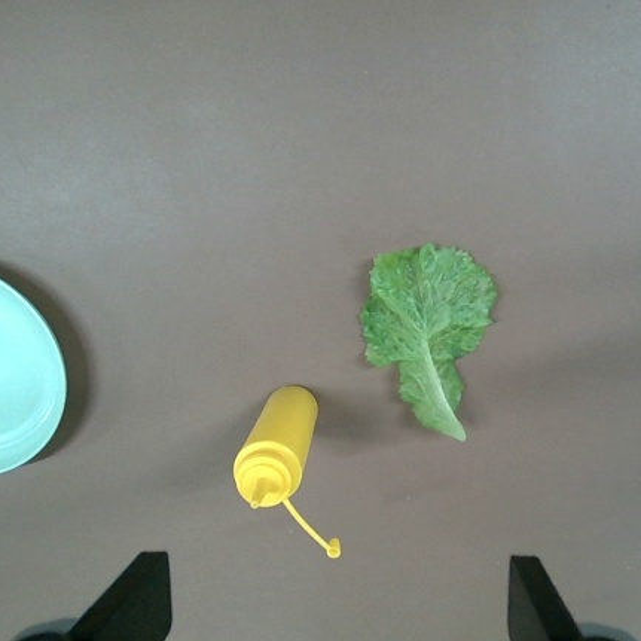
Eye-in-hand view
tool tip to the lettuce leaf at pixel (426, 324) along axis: 33.6 centimeters
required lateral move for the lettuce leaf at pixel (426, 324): right
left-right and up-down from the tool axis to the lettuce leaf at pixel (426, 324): 5.1 centimeters to the right, then 5.1 centimeters up
